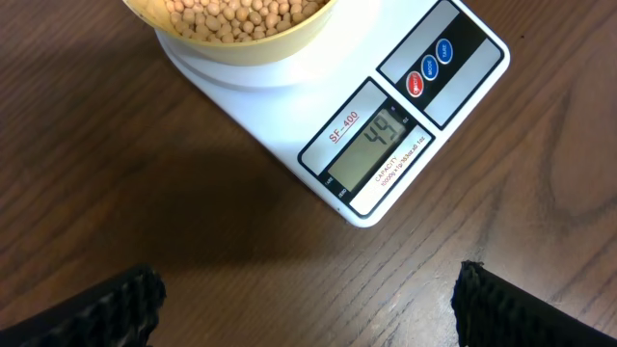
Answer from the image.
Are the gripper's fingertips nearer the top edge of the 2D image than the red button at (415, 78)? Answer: No.
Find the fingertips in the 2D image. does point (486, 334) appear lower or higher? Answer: In the 2D image, point (486, 334) appears lower than the fingertips.
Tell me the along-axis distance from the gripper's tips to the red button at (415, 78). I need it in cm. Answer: 12.4 cm.
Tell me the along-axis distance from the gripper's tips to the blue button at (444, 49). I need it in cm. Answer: 13.5 cm.
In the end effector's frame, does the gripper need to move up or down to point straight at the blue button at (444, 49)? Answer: Shift up.
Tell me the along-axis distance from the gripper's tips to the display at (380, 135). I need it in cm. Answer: 10.3 cm.
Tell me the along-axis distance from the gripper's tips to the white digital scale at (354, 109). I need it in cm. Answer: 11.0 cm.
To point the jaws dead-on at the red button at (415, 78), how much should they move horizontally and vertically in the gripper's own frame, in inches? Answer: The gripper should go 2.5 in to the right and 1.6 in up.
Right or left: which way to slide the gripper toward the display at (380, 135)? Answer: Right, that's it.
